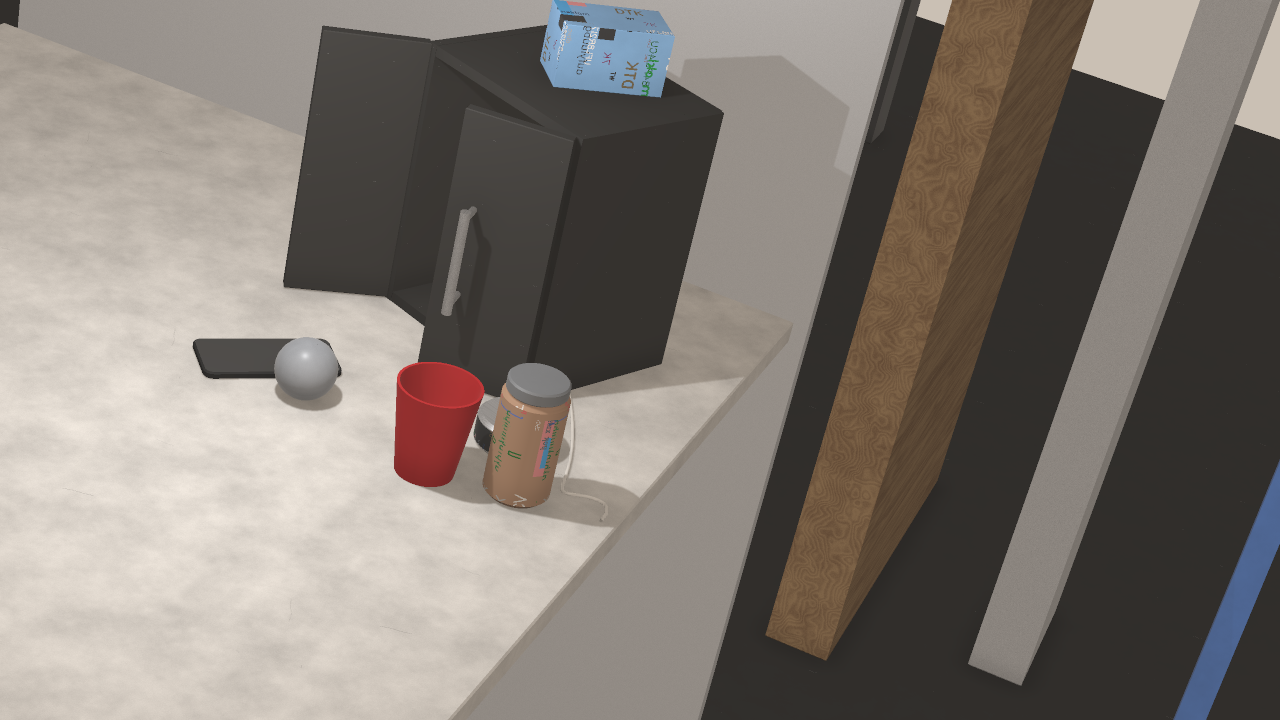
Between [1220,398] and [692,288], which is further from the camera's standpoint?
[1220,398]

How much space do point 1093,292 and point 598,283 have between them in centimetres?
310.0

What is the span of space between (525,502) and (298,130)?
3.017 ft

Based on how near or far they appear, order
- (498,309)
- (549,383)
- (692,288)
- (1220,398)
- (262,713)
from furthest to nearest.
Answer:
(1220,398) → (692,288) → (498,309) → (549,383) → (262,713)

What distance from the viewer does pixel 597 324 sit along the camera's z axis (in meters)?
2.515

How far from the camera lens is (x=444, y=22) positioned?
2882 mm

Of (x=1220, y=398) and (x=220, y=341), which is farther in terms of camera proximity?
(x=1220, y=398)

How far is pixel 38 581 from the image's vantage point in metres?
2.040

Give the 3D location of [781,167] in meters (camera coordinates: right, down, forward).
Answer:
(0.173, -0.236, 2.783)

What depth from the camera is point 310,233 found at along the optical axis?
2.573 m

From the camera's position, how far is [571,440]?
8.008 feet

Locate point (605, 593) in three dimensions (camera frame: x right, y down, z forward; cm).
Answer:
(-4.7, 32.1, 312.9)

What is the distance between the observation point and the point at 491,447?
7.537 ft

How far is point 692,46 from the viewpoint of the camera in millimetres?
2766

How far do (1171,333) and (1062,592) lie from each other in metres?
1.269

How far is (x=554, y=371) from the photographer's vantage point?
2288 millimetres

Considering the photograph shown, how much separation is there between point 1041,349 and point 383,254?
2.716 metres
